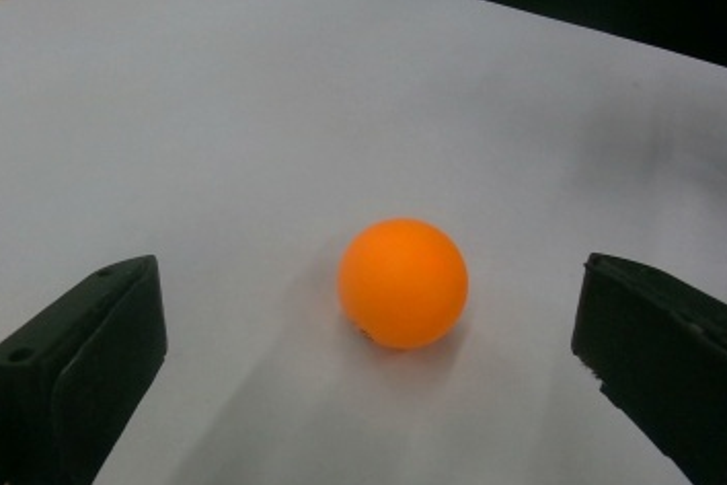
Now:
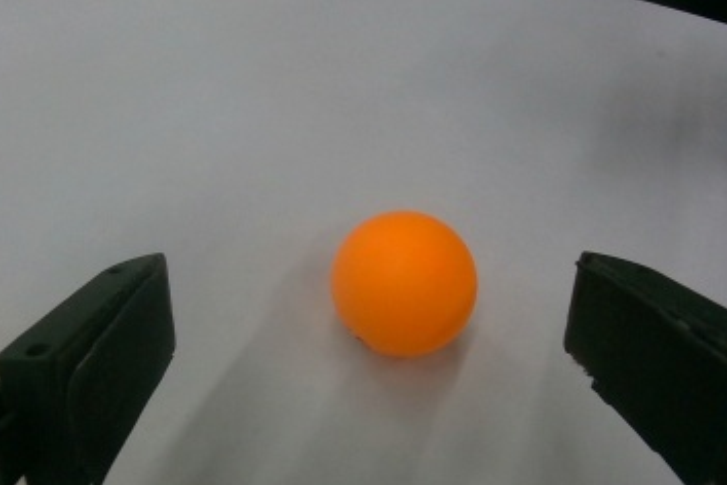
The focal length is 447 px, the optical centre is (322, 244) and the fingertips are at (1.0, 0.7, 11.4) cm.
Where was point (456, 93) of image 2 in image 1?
[451, 117]
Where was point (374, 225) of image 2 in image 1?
[377, 230]
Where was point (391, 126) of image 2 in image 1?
[390, 146]
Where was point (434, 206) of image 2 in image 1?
[430, 219]
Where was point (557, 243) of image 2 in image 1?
[543, 250]
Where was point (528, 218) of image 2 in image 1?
[517, 229]
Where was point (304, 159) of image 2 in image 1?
[310, 175]
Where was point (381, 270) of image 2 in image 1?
[383, 269]
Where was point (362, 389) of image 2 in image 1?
[364, 378]
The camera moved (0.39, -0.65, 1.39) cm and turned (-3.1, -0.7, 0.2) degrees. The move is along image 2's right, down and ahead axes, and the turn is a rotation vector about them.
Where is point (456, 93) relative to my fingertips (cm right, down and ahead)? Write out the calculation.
In image 1: (451, 117)
Lens distortion: small
Corrected for the turn = (451, 117) rotated by (3.1, 0.7, -0.2) degrees = (459, 89)
Shift in y = 89 - 93 = -4 px, too small to triangulate
Depth by eye ~ 23.0 cm
Right of the camera = (x - centre x) * depth / focal length = (456 - 322) * 23.0 / 447 = 6.9 cm
Down from the camera = (y - centre y) * depth / focal length = (93 - 244) * 23.0 / 447 = -7.8 cm
From the fingertips = (right, down, depth) - fingertips = (6.9, -7.8, 23.0) - (1.0, 0.7, 11.4) = (5.9, -8.5, 11.6) cm
Between the fingers? no
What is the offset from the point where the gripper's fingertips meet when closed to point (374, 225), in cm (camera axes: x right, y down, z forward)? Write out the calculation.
In image 1: (377, 230)
Lens distortion: small
Corrected for the turn = (377, 230) rotated by (3.1, 0.7, -0.2) degrees = (383, 205)
Shift in y = 205 - 225 = -20 px
Pixels from centre = 205 - 244 = -39 px
Depth = (focal length * move down - pixels from centre * move ahead) / shift = (447 * (-0.65) - (-39) * 1.39) / (-20) = (-290.55 - (-54.21)) / (-20) = -236.34 / (-20) = 11.8 cm
Right of the camera = (x - centre x) * depth / focal length = (374 - 322) * 11.8 / 447 = 1.4 cm
Down from the camera = (y - centre y) * depth / focal length = (225 - 244) * 11.8 / 447 = -0.5 cm
From the fingertips = (right, down, depth) - fingertips = (1.4, -0.5, 11.8) - (1.0, 0.7, 11.4) = (0.4, -1.2, 0.4) cm
Between the fingers? maybe
